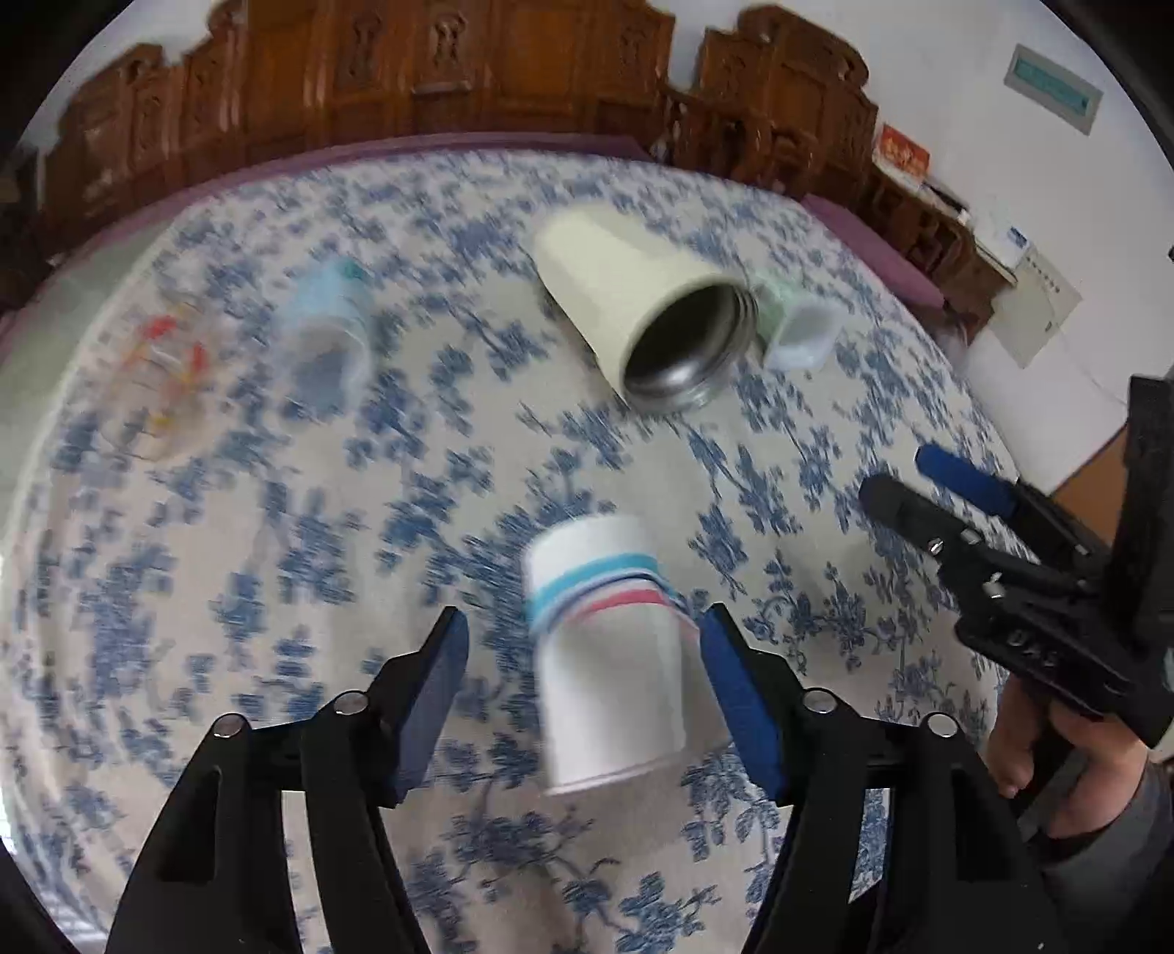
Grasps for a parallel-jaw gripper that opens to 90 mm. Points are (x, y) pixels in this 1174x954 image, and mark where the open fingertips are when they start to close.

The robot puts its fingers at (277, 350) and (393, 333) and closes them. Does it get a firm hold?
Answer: Yes

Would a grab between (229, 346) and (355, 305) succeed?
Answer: No

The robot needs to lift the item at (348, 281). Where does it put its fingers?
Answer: [[277, 347], [393, 315]]

